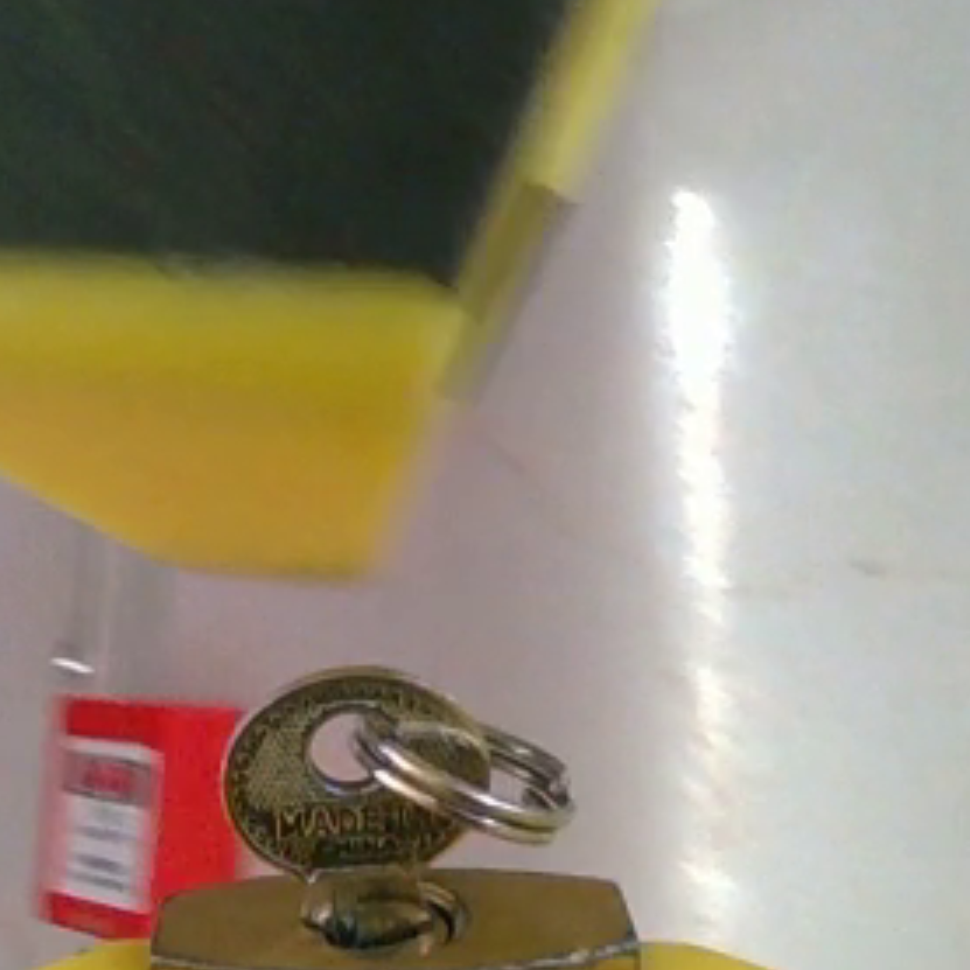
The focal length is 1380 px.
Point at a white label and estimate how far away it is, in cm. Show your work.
Location: (106, 775)
Edges: (99, 905), (112, 745)
Apparent span = √((112 − 99)² + (905 − 745)²) = 161 px
Physical span ≈ 3.0 cm
Depth = focal length × physical span / apparent span = 1380 × 3.0 / 161 = 25.7 cm
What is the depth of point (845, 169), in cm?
19.9
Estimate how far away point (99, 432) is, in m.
0.064
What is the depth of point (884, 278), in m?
0.193
